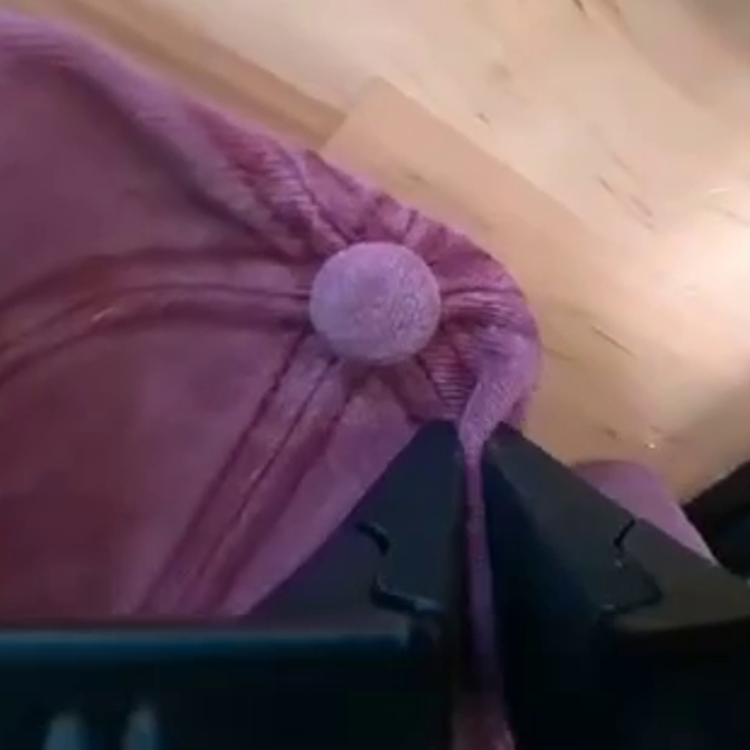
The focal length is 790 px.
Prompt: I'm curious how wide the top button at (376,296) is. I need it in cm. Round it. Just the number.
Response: 2

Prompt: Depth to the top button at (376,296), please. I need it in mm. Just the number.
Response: 119

